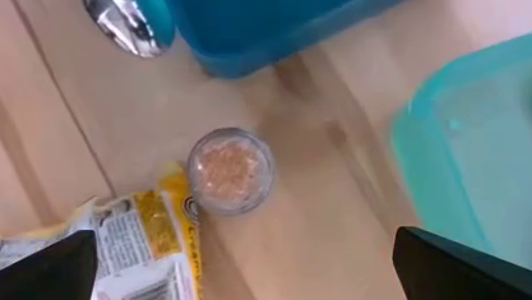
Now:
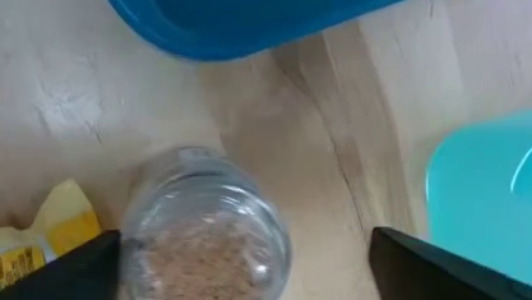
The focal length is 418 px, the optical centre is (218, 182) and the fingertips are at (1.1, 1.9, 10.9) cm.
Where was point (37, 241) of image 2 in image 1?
[154, 185]
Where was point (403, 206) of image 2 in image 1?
[383, 167]
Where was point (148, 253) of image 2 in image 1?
[200, 158]
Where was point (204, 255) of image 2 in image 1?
[226, 159]
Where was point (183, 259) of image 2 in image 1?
[215, 161]
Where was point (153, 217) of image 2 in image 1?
[202, 144]
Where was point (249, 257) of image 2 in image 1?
[248, 159]
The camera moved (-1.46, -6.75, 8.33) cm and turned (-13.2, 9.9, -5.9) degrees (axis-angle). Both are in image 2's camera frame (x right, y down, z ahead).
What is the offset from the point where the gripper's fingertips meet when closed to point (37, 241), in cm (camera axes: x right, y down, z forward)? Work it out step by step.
Same point in image 1: (154, 185)
Lens distortion: small
With the camera's turn undone = (154, 185) rotated by (13.2, -9.9, 5.9) degrees = (79, 74)
Parallax in y = 74 - 241 = -167 px
Pixels from centre = 74 - 182 = -108 px
Depth = (focal length · move down - pixels from centre · move ahead) / parallax = (418 · (-6.75) - (-108) · 8.33) / (-167) = (-2821.5 - (-899.64)) / (-167) = -1921.86 / (-167) = 11.5 cm
Right of the camera = (x - centre x) · depth / focal length = (37 - 218) · 11.5 / 418 = -5.0 cm
Down from the camera = (y - centre y) · depth / focal length = (241 - 182) · 11.5 / 418 = 1.6 cm
From the fingertips = (right, down, depth) - fingertips = (-5.0, 1.6, 11.5) - (1.1, 1.9, 10.9) = (-6.1, -0.3, 0.6) cm
Would the fingertips close on that exact spot? no
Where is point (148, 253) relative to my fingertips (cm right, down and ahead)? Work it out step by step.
Same point in image 1: (200, 158)
Lens distortion: small
With the camera's turn undone = (200, 158) rotated by (13.2, -9.9, 5.9) degrees = (132, 51)
Parallax in y = 51 - 253 = -202 px
Pixels from centre = 51 - 182 = -131 px
Depth = (focal length · move down - pixels from centre · move ahead) / parallax = (418 · (-6.75) - (-131) · 8.33) / (-202) = (-2821.5 - (-1091.23)) / (-202) = -1730.27 / (-202) = 8.6 cm
Right of the camera = (x - centre x) · depth / focal length = (148 - 218) · 8.6 / 418 = -1.4 cm
Down from the camera = (y - centre y) · depth / focal length = (253 - 182) · 8.6 / 418 = 1.5 cm
From the fingertips = (right, down, depth) - fingertips = (-1.4, 1.5, 8.6) - (1.1, 1.9, 10.9) = (-2.5, -0.4, -2.3) cm
Would the fingertips close on that exact spot? maybe
